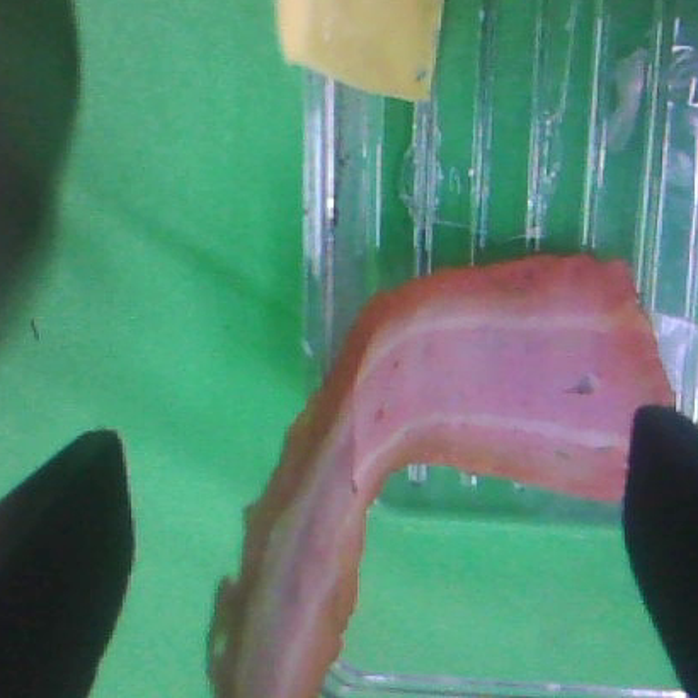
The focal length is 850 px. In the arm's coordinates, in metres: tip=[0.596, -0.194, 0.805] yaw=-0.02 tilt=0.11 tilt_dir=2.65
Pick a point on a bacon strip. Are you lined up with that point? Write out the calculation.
Bacon strip: at (511, 370)
Spot straight below the gripper: (371, 421)
Offset right in the picture ≈ 0.026 m
Offset up in the picture ≈ -0.005 m (as if seen from straight overhead; perspective puts the point's pixel above the landing spot)
Picture right, in the arm's axes = (cos(yaw), sin(yaw)) = (cos(-0.02), sin(-0.02)) = (1.000, -0.020)
Picture up, in the arm's axes = (-sin(yaw), cos(yaw)) = (0.020, 1.000)
Move = offset right × picture right + offset up × picture up = 0.026 × (1.000, -0.020) + (-0.005) × (0.020, 1.000) = (0.026, -0.006) m
Goal = tip + move = (0.596, -0.194) + (0.026, -0.006) = (0.622, -0.200) m
Distance to move = √(0.026² + (-0.006)²) = 0.027 m
Lined up (within 0.02 m)? 0.027 ≥ 0.02, so no
